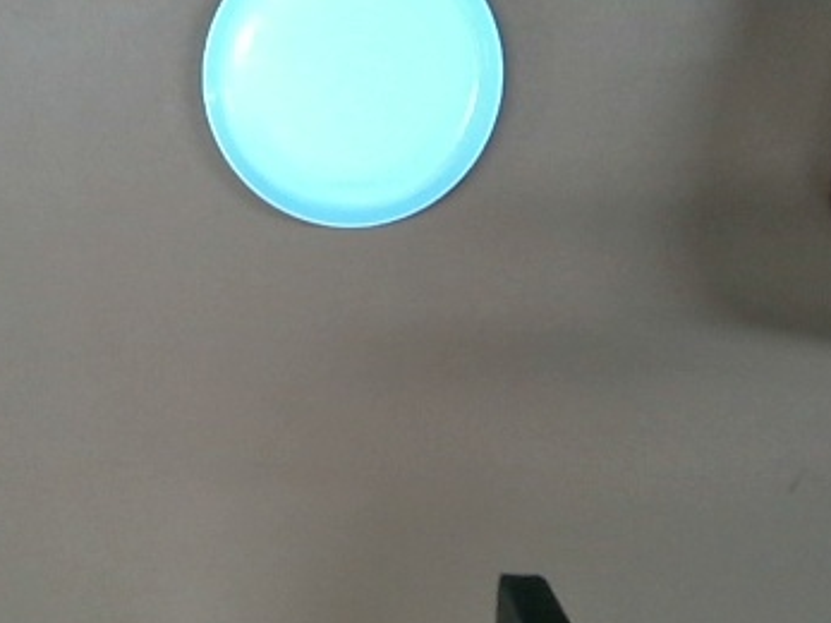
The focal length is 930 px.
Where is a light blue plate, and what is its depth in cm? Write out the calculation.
Pixel: (355, 44)
Endpoints: (204, 74), (501, 74)
Apparent span = 501 - 204 = 297 px
Actual span ≈ 18.4 cm
Depth = focal length · actual span / apparent span = 930 · 18.4 / 297 = 57.6 cm
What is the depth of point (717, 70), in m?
0.584
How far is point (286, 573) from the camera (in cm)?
66.2
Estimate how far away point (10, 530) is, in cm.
66.3
